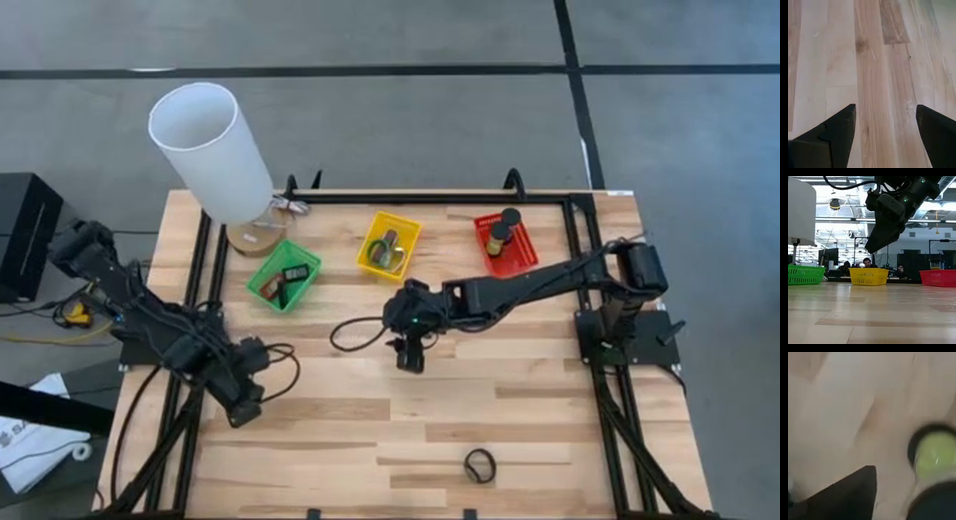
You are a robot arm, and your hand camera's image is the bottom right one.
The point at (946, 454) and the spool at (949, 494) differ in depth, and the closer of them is the spool at (949, 494).
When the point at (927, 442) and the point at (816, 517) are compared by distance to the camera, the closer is the point at (816, 517).
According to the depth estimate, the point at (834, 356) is 20 cm from the camera.
